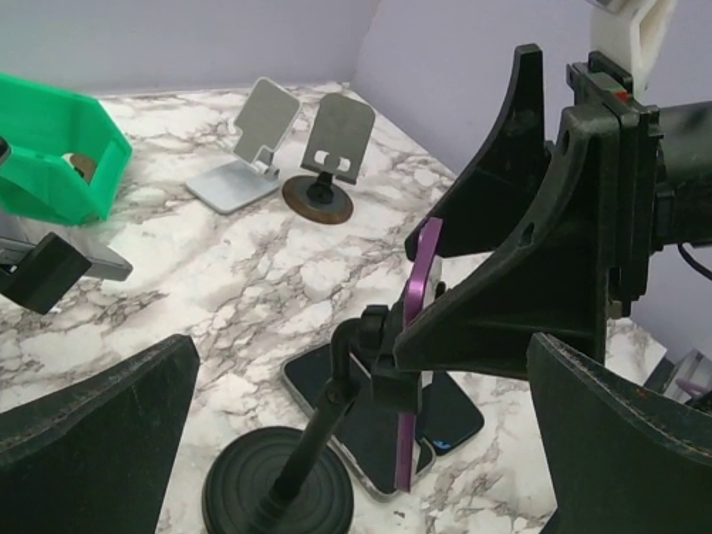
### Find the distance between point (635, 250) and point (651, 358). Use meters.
Just about 0.631 m.

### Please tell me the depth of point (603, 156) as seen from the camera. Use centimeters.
It's roughly 16.0 cm from the lens.

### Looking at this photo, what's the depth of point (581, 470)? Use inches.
Depth: 4.2 in.

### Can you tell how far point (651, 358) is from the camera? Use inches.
It's roughly 28.9 in from the lens.

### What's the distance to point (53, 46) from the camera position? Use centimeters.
Close to 65.9 cm.

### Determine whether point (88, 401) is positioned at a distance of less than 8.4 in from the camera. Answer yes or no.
yes

